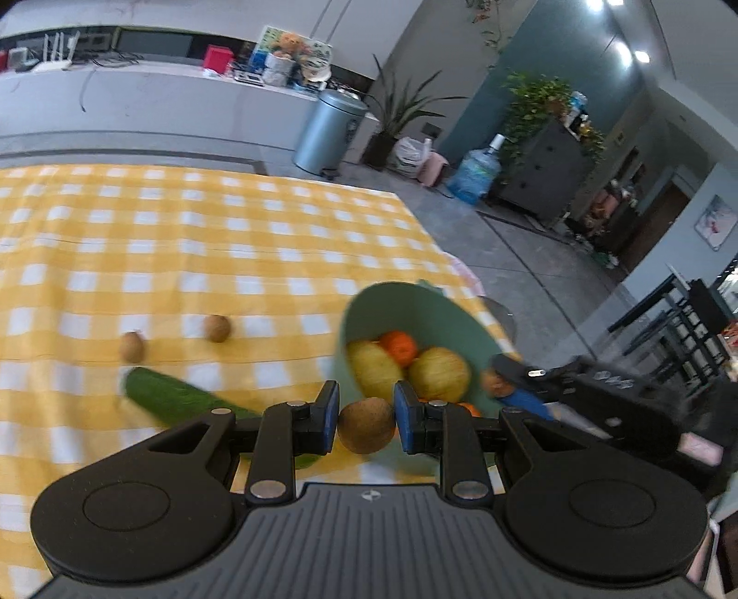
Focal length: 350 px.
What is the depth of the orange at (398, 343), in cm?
35.0
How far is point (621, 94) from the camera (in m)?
2.381
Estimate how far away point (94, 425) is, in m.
0.177
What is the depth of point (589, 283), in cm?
282.8
